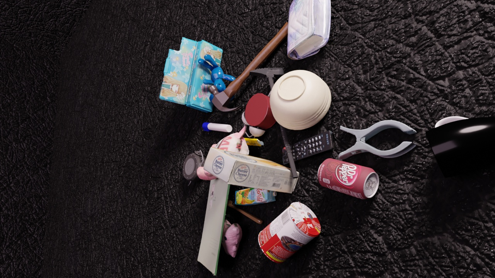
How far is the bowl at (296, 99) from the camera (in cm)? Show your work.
Edges: (269, 99), (331, 99)
Physical span across the line of sight ≈ 14.6 cm
Apparent span = 331 - 269 = 62 px
Focal length ≈ 350 px
Depth = focal length * physical span / apparent span = 350 * 14.6 / 62 = 82.4 cm
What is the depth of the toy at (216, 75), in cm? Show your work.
Edges: (197, 60), (225, 86)
Physical span across the line of sight ≈ 12.3 cm
Apparent span = sqrt((225 - 197)^2 + (86 - 60)^2) = 38 px
Depth = focal length * physical span / apparent span = 350 * 12.3 / 38 = 113.3 cm
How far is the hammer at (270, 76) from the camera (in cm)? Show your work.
Edges: (254, 69), (298, 176)
Physical span across the line of sight ≈ 29.3 cm
Apparent span = sqrt((298 - 254)^2 + (176 - 69)^2) = 116 px
Depth = focal length * physical span / apparent span = 350 * 29.3 / 116 = 88.4 cm
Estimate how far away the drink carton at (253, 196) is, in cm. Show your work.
Edges: (235, 196), (275, 196)
Physical span across the line of sight ≈ 10.7 cm
Apparent span = 275 - 235 = 40 px
Depth = focal length * physical span / apparent span = 350 * 10.7 / 40 = 93.6 cm
